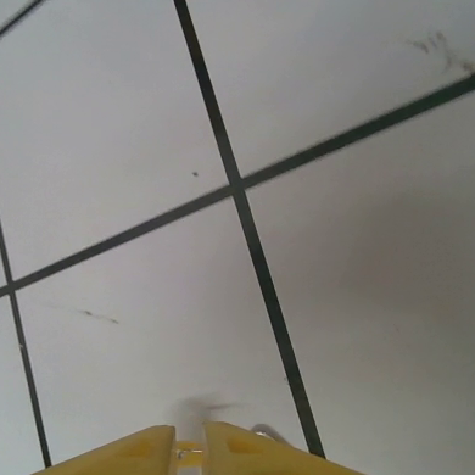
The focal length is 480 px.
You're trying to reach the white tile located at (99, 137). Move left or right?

left

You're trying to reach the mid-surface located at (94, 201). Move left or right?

left

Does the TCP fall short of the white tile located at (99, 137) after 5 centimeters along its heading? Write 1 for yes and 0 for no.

1

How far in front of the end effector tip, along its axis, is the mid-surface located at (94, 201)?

around 3.6 inches

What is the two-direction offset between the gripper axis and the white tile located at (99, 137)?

1.2 inches left, then 1.6 inches up

